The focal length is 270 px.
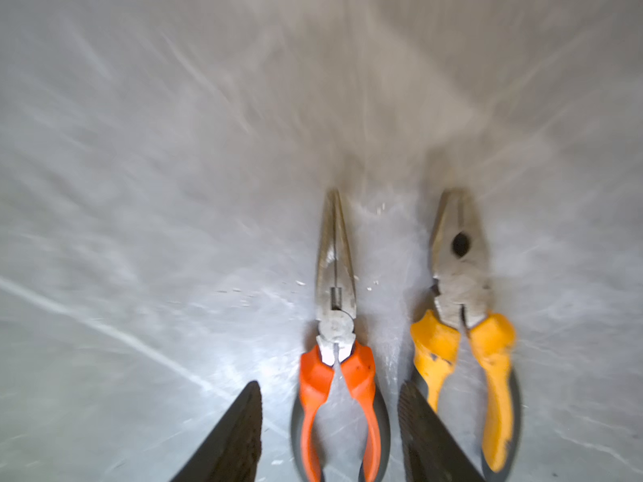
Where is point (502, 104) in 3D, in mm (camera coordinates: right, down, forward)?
(76, -53, 113)

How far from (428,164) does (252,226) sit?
0.273 feet

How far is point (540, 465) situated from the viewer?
0.16m

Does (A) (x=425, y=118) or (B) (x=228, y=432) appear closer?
(B) (x=228, y=432)

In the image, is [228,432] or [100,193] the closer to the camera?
[228,432]

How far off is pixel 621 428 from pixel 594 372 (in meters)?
0.04

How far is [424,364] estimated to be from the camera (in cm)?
12.5

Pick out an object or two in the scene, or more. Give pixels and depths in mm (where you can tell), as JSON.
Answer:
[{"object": "orange-handled needle-nose pliers", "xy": [335, 333]}, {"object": "yellow-handled pliers", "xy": [460, 292], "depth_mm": 116}]

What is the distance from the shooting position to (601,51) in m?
0.11

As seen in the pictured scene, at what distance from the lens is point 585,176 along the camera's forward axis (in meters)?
0.12

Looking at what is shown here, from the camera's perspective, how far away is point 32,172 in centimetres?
12.2

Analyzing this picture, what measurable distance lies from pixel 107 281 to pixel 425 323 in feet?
0.51

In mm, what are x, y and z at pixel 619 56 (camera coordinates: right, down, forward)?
(120, -70, 108)

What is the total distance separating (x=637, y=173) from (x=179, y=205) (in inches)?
8.13

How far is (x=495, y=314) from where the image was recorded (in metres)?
0.12

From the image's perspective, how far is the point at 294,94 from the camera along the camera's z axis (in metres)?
0.11

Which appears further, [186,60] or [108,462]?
[108,462]

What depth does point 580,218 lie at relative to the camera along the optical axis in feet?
0.41
